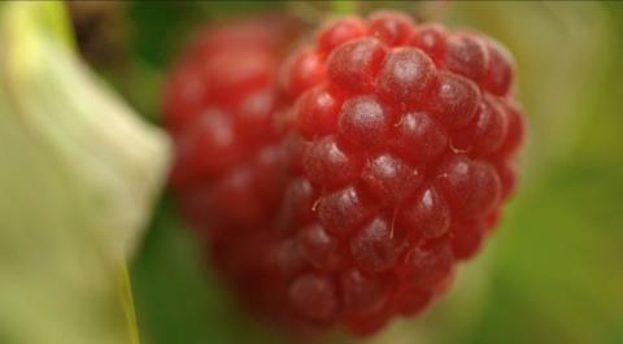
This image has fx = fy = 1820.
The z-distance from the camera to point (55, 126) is 12 centimetres.
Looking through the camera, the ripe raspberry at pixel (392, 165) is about 11 centimetres away.
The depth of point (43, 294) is 11 centimetres.
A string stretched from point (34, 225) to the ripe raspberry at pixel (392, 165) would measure 2 centimetres.
